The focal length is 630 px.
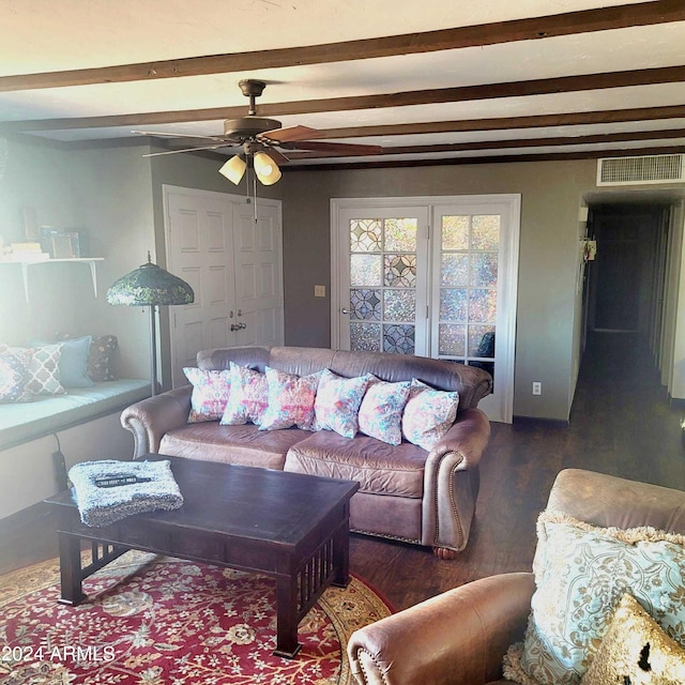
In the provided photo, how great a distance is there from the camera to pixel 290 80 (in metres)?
2.96

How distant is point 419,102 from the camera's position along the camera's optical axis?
3207mm

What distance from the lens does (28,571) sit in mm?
3119

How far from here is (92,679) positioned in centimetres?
235

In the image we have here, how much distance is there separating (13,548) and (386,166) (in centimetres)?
422

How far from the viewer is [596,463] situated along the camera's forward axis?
4.71m

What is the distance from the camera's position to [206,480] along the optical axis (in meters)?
3.01

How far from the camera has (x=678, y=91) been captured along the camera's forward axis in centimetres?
321

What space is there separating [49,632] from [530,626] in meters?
1.98

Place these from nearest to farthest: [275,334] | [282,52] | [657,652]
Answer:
[657,652] < [282,52] < [275,334]

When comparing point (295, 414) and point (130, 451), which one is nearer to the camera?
point (295, 414)

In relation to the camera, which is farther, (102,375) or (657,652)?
(102,375)

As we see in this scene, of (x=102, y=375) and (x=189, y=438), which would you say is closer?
(x=189, y=438)

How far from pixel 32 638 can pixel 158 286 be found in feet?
6.85

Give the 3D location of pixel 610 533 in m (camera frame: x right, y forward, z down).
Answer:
(0.73, 1.72, 0.52)

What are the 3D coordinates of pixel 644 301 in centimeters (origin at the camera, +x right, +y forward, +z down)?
(537, 1124, -73)

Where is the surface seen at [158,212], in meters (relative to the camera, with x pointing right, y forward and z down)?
(-1.37, 4.74, -0.97)

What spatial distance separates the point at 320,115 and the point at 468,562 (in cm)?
266

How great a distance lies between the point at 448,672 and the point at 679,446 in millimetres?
4280

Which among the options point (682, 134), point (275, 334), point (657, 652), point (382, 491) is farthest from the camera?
point (275, 334)

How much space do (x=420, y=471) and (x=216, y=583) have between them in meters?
1.14

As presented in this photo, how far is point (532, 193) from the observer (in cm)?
542

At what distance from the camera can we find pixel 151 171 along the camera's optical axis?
183 inches
